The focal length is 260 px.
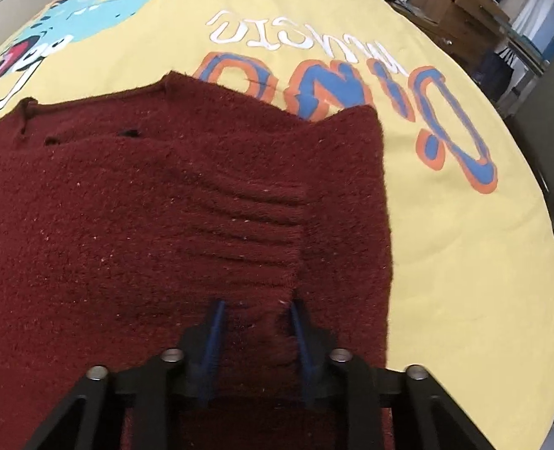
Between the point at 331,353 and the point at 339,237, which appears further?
the point at 339,237

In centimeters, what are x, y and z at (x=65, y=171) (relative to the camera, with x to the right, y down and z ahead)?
(-13.2, -3.7, 11.9)

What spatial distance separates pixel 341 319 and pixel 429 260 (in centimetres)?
9.4

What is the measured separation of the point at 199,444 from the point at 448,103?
0.442 m

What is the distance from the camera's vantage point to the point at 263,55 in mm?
229

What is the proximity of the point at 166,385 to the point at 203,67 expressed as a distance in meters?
0.249

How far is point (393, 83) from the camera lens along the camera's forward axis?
253mm

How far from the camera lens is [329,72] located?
231 mm

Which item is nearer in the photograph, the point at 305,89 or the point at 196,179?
the point at 196,179

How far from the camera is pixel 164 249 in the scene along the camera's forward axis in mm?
115

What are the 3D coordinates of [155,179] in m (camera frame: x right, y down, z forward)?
(-0.064, -0.025, 0.124)

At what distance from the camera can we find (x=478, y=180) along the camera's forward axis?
0.208 metres

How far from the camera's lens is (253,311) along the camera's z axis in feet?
0.357

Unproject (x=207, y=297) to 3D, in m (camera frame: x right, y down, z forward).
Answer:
(-0.031, 0.032, 0.109)

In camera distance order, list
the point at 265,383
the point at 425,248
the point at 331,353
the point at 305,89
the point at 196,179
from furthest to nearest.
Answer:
the point at 305,89, the point at 425,248, the point at 196,179, the point at 265,383, the point at 331,353

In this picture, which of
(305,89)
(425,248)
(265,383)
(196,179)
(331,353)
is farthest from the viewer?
(305,89)

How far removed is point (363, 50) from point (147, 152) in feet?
1.066

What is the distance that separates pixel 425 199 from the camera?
182 millimetres

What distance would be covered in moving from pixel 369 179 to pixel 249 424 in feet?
0.484

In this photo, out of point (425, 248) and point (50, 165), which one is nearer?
point (50, 165)

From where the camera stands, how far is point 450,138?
0.755 ft

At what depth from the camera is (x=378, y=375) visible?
2.69 inches

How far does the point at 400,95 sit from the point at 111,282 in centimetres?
31.4
